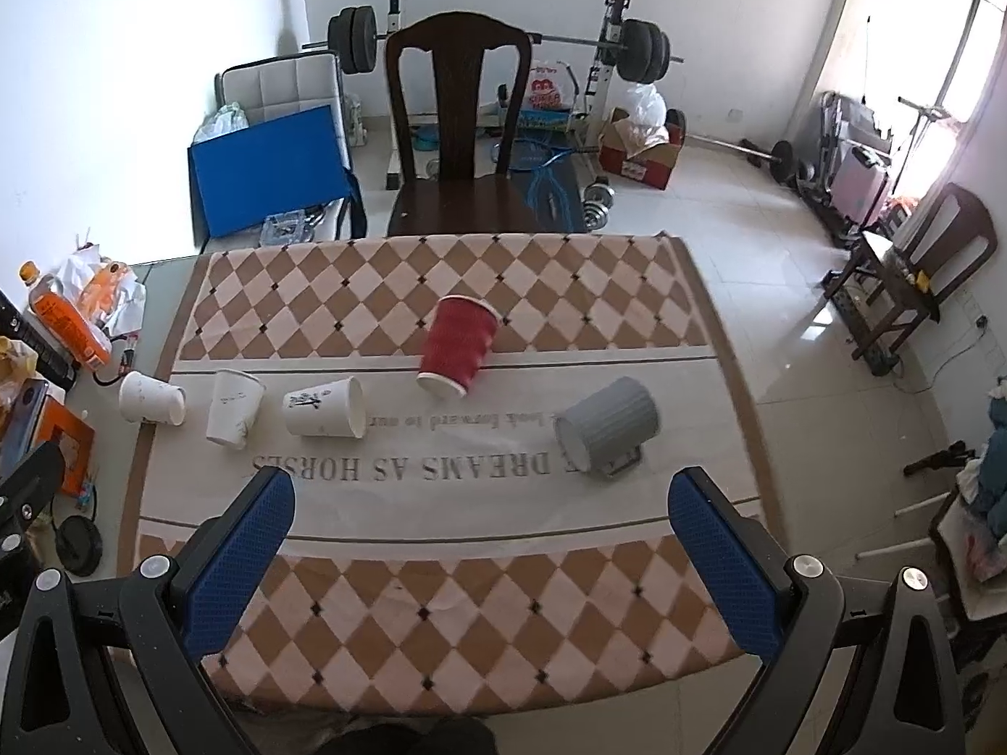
Can you estimate how wide the red cup @ <462, 331> actually is?
a. 4.0 centimeters
b. 7.5 centimeters
b

Give the 3D distance separating the white cup @ <333, 407> and the grey cup @ <603, 433>.
a. 14.6 centimeters
b. 30.4 centimeters
c. 63.5 centimeters
d. 132.6 centimeters
b

What's your best estimate of how long the red cup @ <462, 331> is?
a. 13.0 centimeters
b. 8.4 centimeters
c. 5.4 centimeters
a

